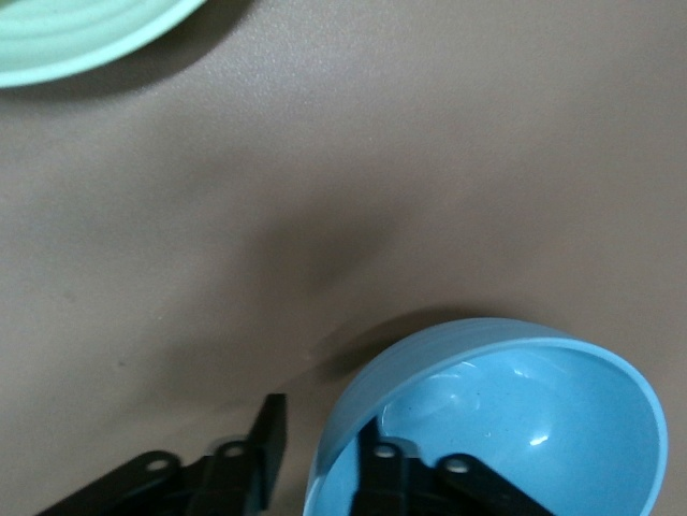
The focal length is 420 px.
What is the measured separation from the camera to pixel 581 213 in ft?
0.57

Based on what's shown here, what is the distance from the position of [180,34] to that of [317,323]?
0.367ft

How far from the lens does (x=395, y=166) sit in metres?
0.16

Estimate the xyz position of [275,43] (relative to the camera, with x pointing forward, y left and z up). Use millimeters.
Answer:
(136, 24, 72)

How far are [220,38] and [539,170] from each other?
127 millimetres

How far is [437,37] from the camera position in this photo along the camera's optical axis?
14.4 cm

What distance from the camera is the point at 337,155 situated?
0.496 feet

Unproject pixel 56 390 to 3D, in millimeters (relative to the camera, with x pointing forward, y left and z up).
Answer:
(161, 113, -50)

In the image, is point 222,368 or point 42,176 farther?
point 222,368

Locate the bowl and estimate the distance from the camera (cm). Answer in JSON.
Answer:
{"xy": [514, 419], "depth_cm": 18.8}

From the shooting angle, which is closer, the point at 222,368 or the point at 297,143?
the point at 297,143

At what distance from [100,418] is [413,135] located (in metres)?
0.17

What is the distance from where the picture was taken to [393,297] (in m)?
0.17

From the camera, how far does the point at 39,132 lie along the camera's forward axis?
0.13 meters

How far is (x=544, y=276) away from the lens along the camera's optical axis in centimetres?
18.2

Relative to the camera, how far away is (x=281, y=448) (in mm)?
155

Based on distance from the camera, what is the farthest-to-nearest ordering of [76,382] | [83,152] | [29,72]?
[76,382] > [83,152] > [29,72]

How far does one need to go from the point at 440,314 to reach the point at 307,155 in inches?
3.40
